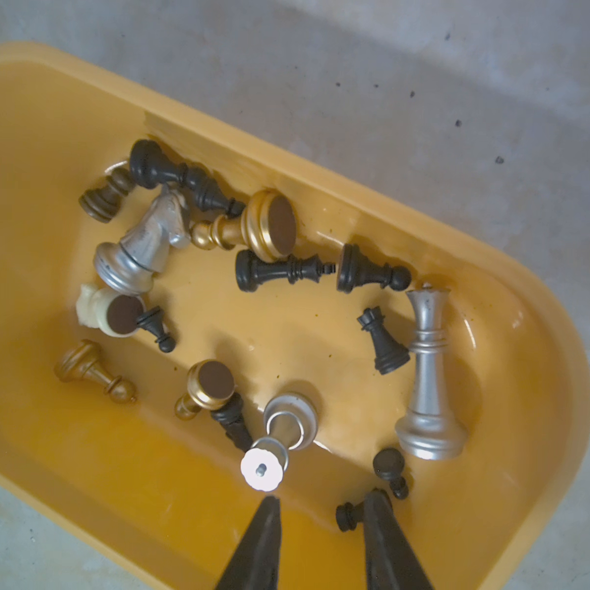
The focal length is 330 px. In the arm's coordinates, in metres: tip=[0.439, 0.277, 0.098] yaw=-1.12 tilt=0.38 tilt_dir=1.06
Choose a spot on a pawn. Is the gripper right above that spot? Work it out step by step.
Pawn: pixel (360, 271)
Where the gripper would land: (359, 389)
Offset right in the picture ≈ 0.001 m
Offset up in the picture ≈ 0.057 m
Picture right, in the arm's axes = (cos(yaw), sin(yaw)) = (cos(-1.12), sin(-1.12)) = (0.436, -0.900)
Picture up, in the arm's axes = (-sin(yaw), cos(yaw)) = (0.900, 0.436)
Move = offset right × picture right + offset up × picture up = 0.001 × (0.436, -0.900) + 0.057 × (0.900, 0.436) = (0.052, 0.024) m
New position = tip + move = (0.439, 0.277) + (0.052, 0.024) = (0.491, 0.301) m
Distance to move = √(0.052² + 0.024²) = 0.057 m
Lined up (within 0.02 m)? 0.057 ≥ 0.02, so no
